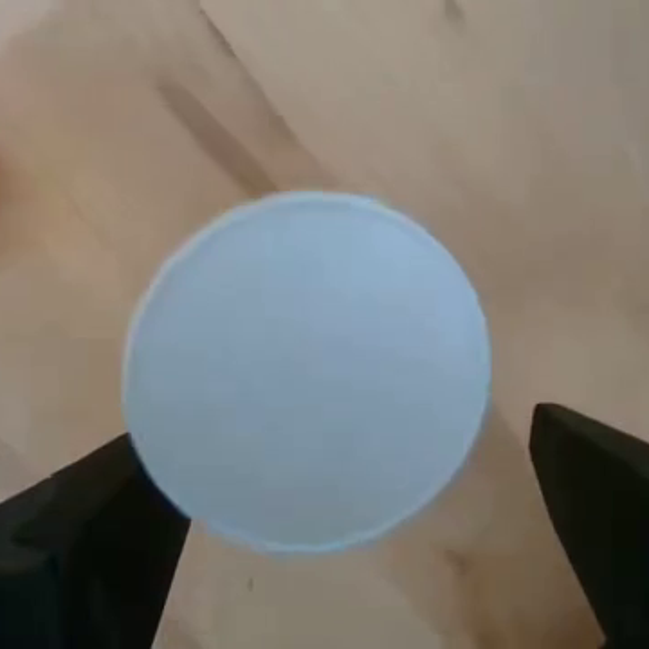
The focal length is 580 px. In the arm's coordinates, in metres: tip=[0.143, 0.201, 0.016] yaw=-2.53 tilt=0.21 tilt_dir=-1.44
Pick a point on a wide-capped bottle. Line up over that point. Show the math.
Wide-capped bottle: pixel (307, 368)
Where the gripper would land: (378, 426)
Offset right in the image ≈ -0.016 m
Offset up in the image ≈ 0.021 m
Image right, in the arm's axes = (cos(yaw), sin(yaw)) = (cos(-2.53), sin(-2.53)) = (-0.819, -0.574)
Image up, in the arm's axes = (-sin(yaw), cos(yaw)) = (0.574, -0.819)
Move = offset right × image right + offset up × image up = -0.016 × (-0.819, -0.574) + 0.021 × (0.574, -0.819) = (0.025, -0.008) m
Target = tip + move = (0.143, 0.201) + (0.025, -0.008) = (0.168, 0.193) m
Distance to move = √(0.025² + (-0.008)²) = 0.026 m
Already lined up (within 0.02 m)? 0.026 ≥ 0.02, so no
